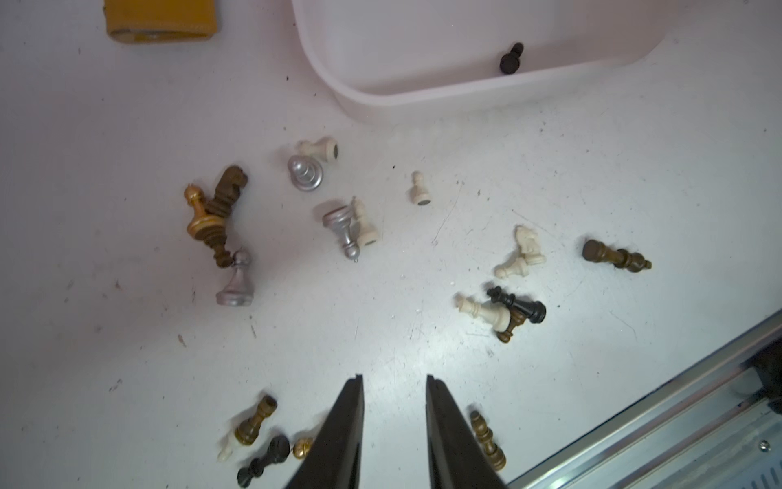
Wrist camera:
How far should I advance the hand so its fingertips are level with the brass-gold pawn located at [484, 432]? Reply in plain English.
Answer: 7.1 cm forward.
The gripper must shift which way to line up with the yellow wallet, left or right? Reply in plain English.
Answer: I'm going with left.
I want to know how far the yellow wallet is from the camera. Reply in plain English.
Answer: Depth: 20.0 cm.
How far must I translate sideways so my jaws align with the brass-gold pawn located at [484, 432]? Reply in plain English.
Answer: Maybe 7.6 cm right.
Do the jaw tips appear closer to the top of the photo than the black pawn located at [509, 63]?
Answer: No.
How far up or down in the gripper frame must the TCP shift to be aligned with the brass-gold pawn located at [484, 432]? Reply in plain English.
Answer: The gripper's vertical error to the brass-gold pawn located at [484, 432], expressed in its own frame, is 14.5 cm down.
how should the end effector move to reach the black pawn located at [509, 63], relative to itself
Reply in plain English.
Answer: The move is 9.8 cm right, 10.8 cm up and 20.4 cm forward.
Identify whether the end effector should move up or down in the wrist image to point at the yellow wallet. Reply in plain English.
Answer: Go up.
